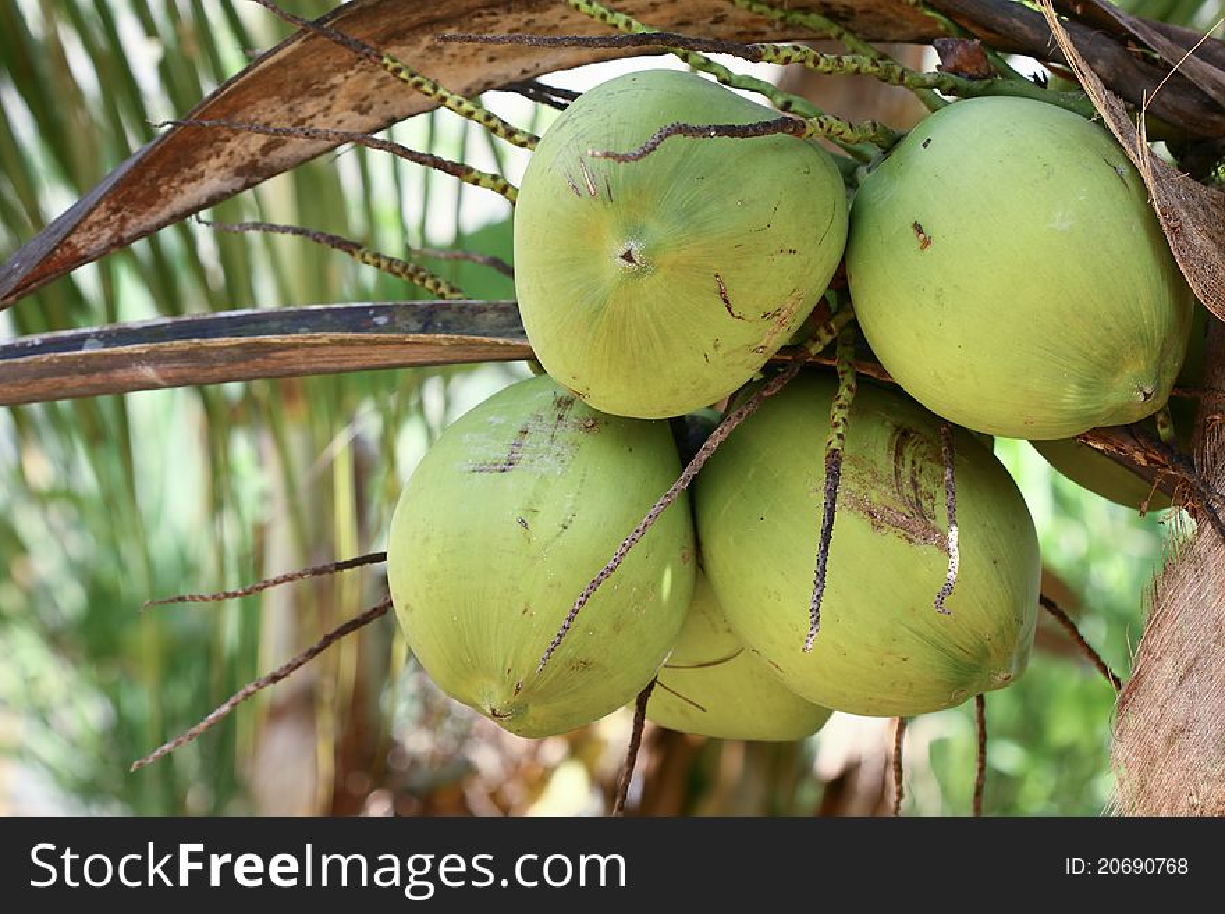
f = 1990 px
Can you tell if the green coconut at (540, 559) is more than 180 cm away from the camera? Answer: No
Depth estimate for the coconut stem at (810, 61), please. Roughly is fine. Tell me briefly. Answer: Looks like 108 cm.
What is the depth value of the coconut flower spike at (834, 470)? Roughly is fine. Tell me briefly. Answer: It's roughly 110 cm from the lens.
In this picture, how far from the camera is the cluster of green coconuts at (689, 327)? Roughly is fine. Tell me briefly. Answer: Estimated at 107 cm.
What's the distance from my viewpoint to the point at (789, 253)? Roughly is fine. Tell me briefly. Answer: About 107 cm.
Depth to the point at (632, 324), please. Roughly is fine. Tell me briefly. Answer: Its depth is about 107 cm.
